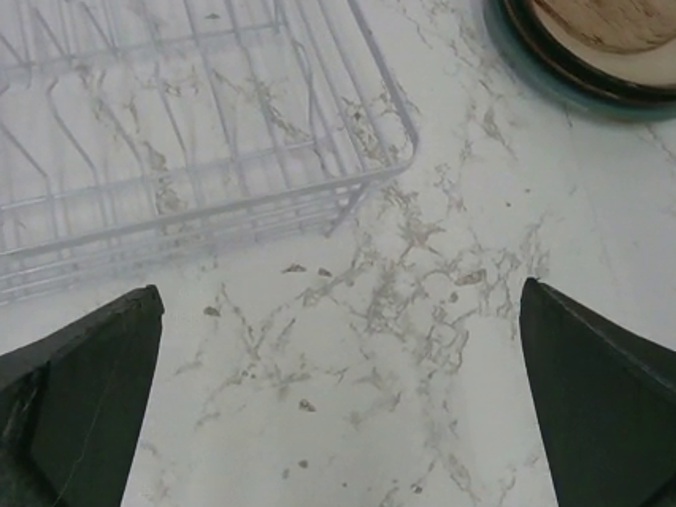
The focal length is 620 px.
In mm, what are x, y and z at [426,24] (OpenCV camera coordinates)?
(77, -200, 534)

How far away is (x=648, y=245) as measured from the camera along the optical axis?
0.480 metres

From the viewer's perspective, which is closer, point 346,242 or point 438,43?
point 346,242

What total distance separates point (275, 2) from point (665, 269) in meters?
0.379

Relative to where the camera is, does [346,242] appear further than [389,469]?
Yes

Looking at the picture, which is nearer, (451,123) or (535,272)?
(535,272)

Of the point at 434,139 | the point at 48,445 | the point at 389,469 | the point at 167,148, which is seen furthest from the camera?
the point at 434,139

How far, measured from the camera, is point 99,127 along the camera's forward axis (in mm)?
442

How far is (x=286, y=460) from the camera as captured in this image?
0.376m

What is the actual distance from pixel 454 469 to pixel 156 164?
285mm

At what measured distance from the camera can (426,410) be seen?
1.317 feet

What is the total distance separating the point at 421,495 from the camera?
38.1 centimetres

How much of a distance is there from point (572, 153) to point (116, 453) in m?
0.463

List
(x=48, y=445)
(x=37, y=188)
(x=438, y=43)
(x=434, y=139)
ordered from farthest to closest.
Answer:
(x=438, y=43) → (x=434, y=139) → (x=37, y=188) → (x=48, y=445)

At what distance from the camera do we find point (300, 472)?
0.375 m

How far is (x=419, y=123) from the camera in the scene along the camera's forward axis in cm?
49.1

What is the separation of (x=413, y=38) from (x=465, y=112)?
0.269 ft

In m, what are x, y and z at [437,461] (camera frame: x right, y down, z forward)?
(0.062, 0.128, 0.390)

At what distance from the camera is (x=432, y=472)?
387 mm

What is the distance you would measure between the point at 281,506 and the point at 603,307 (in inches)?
10.40

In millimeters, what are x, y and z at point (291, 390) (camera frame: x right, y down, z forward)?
(-29, 85, 393)

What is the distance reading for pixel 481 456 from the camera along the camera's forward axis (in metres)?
0.396

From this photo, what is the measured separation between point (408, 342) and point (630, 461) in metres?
0.327
